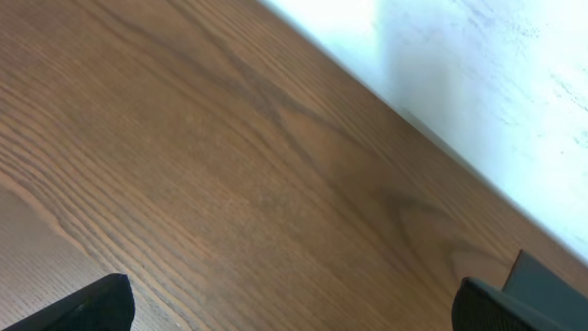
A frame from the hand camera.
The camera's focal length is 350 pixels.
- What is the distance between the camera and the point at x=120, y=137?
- 38.3 cm
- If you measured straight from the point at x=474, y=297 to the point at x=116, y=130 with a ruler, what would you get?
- 39.0 cm
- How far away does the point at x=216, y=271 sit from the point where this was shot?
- 36.7 cm
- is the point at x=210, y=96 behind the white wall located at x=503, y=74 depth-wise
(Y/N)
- Y
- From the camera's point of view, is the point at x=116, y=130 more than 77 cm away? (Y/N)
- N
